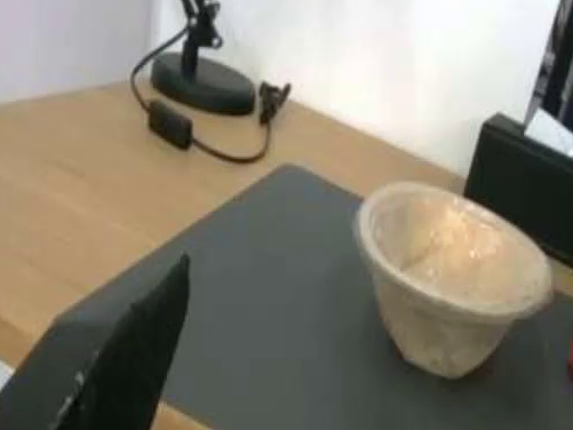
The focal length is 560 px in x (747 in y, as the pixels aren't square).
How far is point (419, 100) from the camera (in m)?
0.89
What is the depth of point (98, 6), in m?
0.97
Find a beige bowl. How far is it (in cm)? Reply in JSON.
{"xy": [456, 272], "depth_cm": 49.4}
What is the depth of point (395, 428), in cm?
37.1
